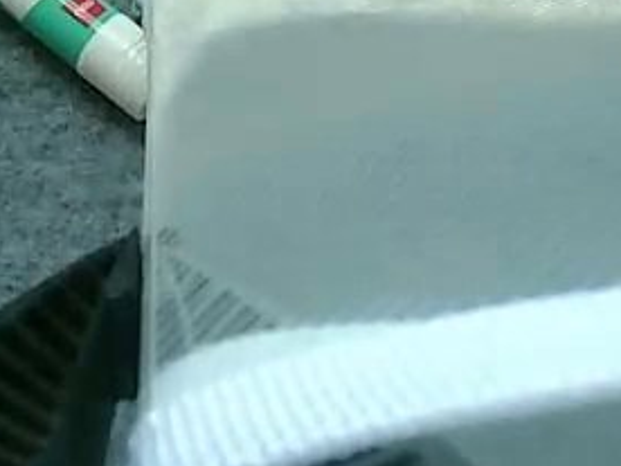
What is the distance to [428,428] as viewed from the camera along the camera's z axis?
94mm

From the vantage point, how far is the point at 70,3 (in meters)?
0.252

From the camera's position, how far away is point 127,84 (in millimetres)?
253

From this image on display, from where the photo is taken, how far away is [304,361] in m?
0.099

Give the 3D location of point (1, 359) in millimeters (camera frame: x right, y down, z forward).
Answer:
(-33, 14, 109)

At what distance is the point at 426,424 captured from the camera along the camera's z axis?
93 millimetres

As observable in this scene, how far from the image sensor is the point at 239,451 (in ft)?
0.300

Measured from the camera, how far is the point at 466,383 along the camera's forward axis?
96mm

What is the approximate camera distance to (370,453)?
9.4 cm

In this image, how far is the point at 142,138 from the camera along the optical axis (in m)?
0.269

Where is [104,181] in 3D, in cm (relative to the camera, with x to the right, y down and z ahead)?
(-5.5, -1.3, 26.7)

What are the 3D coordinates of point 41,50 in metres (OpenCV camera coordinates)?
(-0.073, -0.049, 0.268)
